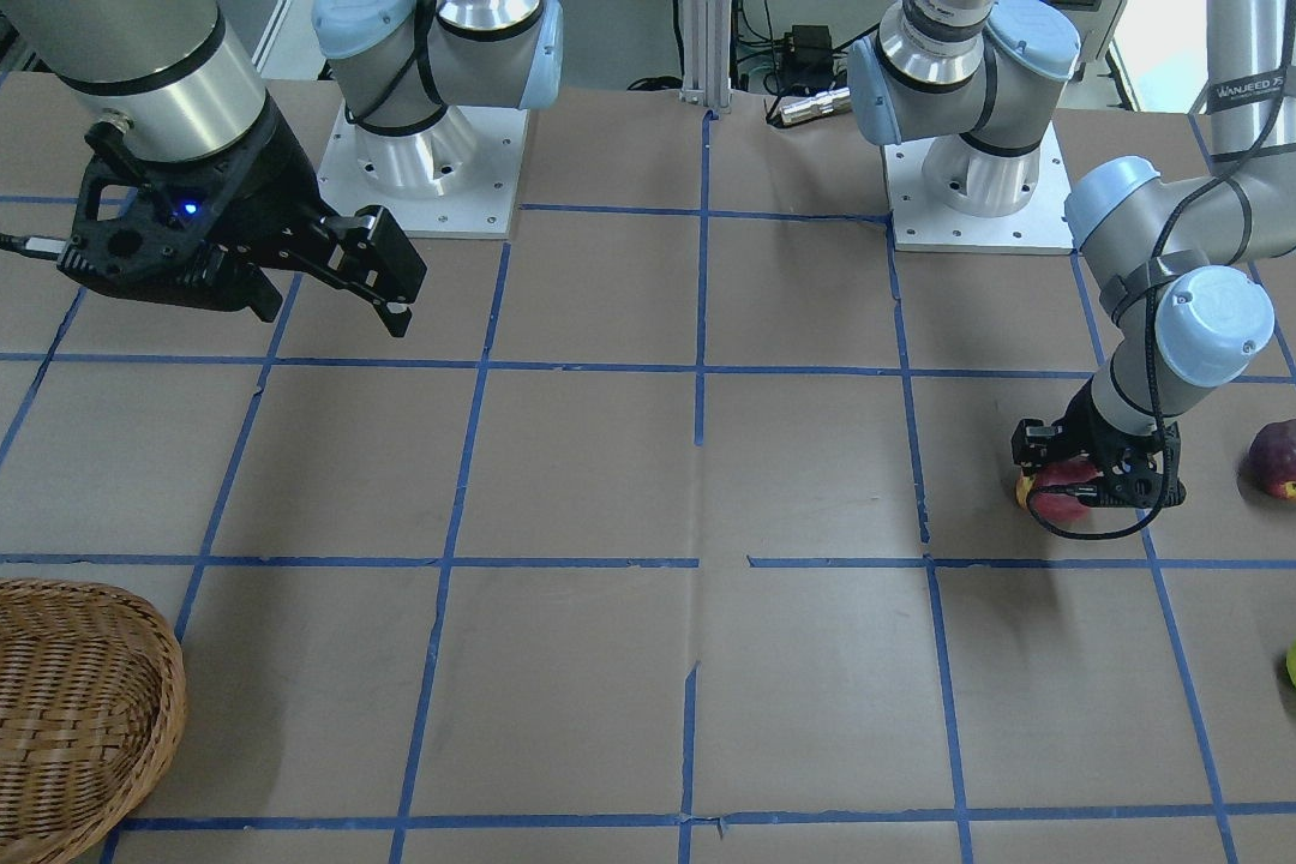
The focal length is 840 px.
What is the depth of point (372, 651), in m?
0.796
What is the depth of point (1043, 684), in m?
0.806
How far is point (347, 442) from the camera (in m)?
0.904
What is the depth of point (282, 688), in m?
0.770
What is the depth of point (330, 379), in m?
0.941
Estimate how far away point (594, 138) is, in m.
1.155
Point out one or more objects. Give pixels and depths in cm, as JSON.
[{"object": "dark red apple", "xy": [1289, 459], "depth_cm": 87.2}, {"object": "wicker basket", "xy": [89, 682], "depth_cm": 74.8}, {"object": "aluminium frame post", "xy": [706, 24], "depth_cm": 108.9}]
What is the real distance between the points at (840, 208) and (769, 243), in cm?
11.0
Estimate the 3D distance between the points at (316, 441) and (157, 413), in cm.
17.7
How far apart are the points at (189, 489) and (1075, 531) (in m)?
0.931
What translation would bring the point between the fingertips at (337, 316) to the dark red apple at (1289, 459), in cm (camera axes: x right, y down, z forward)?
83.9, 10.5, 30.1
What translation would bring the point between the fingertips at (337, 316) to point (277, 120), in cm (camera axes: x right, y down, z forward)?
3.9, -8.2, -13.7
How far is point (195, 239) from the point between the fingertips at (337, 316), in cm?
17.8
